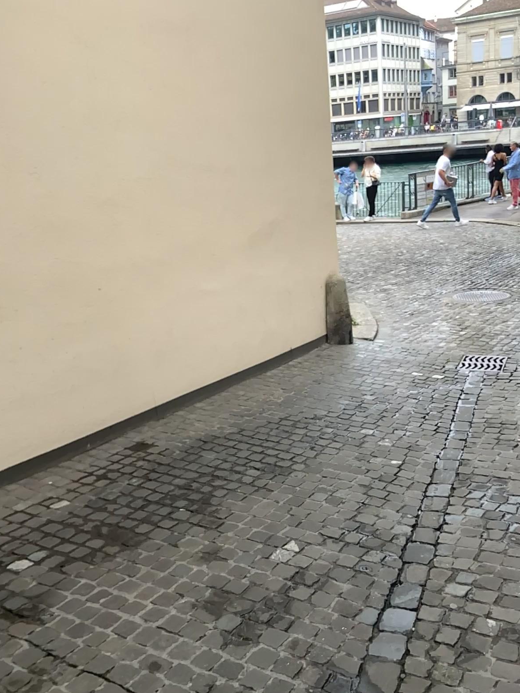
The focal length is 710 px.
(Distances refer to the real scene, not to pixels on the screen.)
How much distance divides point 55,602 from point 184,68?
3.66 meters

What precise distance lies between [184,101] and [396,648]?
3891mm

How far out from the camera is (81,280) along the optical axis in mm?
4453

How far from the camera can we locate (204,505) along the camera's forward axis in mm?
3674

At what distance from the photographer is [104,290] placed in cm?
462

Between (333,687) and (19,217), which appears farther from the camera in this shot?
(19,217)

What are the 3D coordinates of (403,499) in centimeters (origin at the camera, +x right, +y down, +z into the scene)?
(74, 79, 364)

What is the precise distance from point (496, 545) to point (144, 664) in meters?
1.60

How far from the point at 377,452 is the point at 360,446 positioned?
14 cm

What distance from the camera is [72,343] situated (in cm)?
443

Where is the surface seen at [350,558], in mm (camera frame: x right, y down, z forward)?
(395, 928, 3073)

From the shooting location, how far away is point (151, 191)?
4.85 m

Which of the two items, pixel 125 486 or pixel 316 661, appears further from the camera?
pixel 125 486

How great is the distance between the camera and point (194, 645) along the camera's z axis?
99.3 inches

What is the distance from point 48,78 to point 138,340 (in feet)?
5.64

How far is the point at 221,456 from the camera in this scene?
4.34 m

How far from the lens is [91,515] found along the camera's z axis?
359 cm

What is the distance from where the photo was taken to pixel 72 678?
2386mm

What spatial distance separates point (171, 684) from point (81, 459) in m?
2.22

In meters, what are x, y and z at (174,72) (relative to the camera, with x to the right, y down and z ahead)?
(-0.58, -1.87, 4.91)

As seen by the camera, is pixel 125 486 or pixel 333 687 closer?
pixel 333 687
